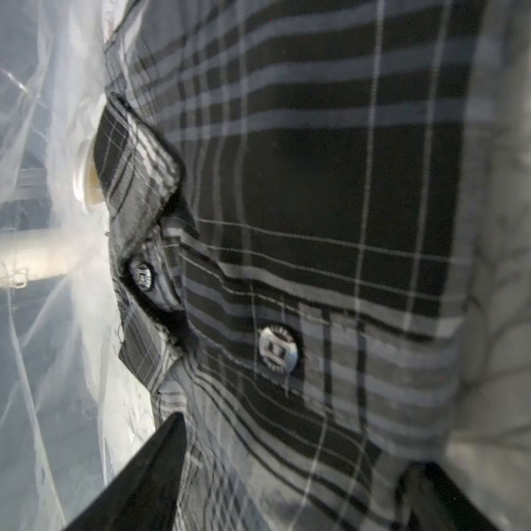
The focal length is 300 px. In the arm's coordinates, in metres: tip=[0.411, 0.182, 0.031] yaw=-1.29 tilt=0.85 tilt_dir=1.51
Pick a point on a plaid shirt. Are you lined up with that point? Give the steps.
Plaid shirt: at (294, 139)
Spot straight below the gripper: (290, 431)
Gap right in the image ≈ 0.004 m
Gap up in the image ≈ 0.082 m
Image right, in the arm's axes = (cos(yaw), sin(yaw)) = (cos(-1.29), sin(-1.29)) = (0.277, -0.961)
Image up, in the arm's axes = (-sin(yaw), cos(yaw)) = (0.961, 0.277)
Move = gap right × image right + gap up × image up = 0.004 × (0.277, -0.961) + 0.082 × (0.961, 0.277) = (0.080, 0.019) m
New position = tip + move = (0.411, 0.182) + (0.080, 0.019) = (0.491, 0.201) m
Distance to move = √(0.080² + 0.019²) = 0.082 m
Lined up (within 0.02 m)? 0.082 ≥ 0.02, so no
